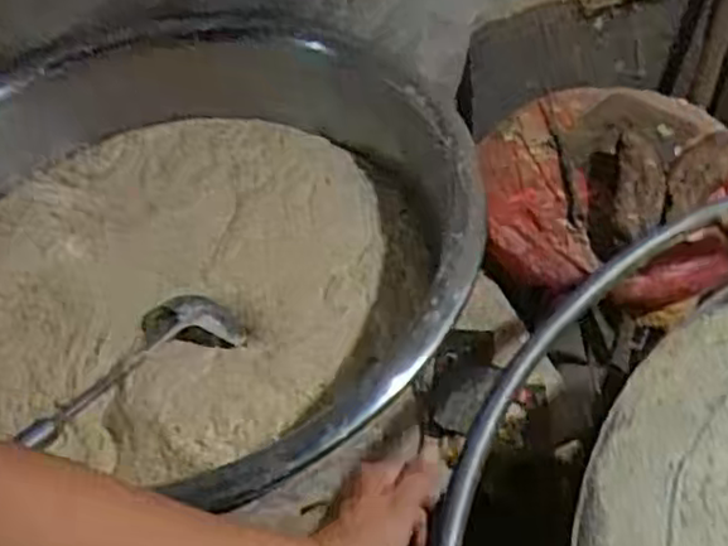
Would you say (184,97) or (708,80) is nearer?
(184,97)

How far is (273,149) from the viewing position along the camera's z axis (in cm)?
101.0

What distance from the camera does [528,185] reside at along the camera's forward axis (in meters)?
0.96

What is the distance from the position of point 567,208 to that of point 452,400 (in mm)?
268

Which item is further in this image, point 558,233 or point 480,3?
point 480,3

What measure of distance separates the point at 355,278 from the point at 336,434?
0.869ft

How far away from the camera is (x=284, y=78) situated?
105.3 centimetres

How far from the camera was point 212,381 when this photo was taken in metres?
0.80

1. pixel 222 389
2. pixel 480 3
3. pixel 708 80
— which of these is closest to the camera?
pixel 222 389

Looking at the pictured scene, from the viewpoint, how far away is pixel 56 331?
2.825ft

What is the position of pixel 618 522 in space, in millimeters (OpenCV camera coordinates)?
(162, 158, 529)

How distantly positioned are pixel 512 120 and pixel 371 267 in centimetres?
26.2

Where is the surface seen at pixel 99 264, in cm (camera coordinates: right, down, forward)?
(-27.2, -0.9, 90.3)

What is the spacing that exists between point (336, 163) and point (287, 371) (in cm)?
29.0

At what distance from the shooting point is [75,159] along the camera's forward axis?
1.01 metres

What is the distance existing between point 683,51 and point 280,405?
0.95 meters

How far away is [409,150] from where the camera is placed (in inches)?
36.84

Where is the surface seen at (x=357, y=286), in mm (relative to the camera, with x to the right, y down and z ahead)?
(-6, 14, 858)

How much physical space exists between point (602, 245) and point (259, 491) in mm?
442

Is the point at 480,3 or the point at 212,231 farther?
the point at 480,3

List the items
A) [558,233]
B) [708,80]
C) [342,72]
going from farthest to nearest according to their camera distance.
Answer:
[708,80], [342,72], [558,233]

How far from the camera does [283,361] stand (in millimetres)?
808

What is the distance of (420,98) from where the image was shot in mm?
885
